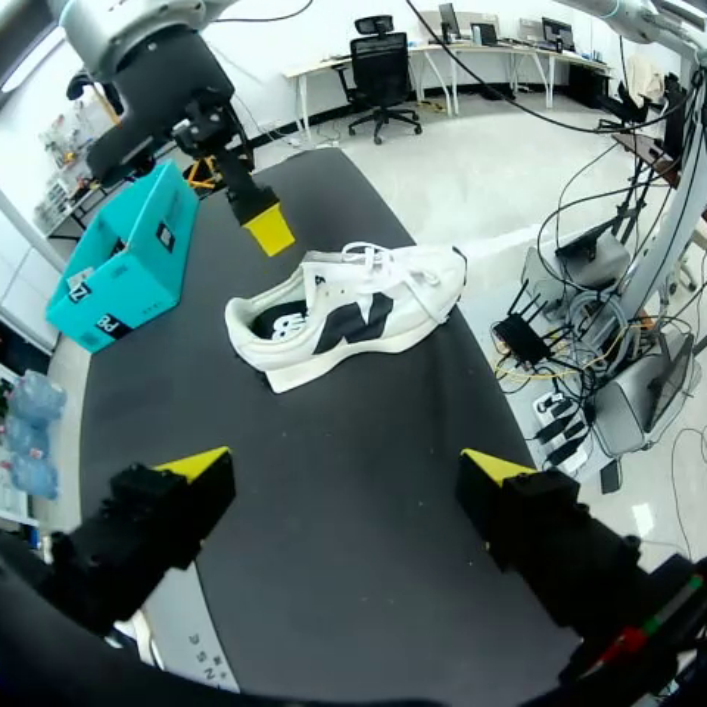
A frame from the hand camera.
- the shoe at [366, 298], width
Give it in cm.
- approximately 11.7 centimetres
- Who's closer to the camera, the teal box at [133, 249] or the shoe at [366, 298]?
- the shoe
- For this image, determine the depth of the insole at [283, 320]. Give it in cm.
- approximately 36.6 centimetres
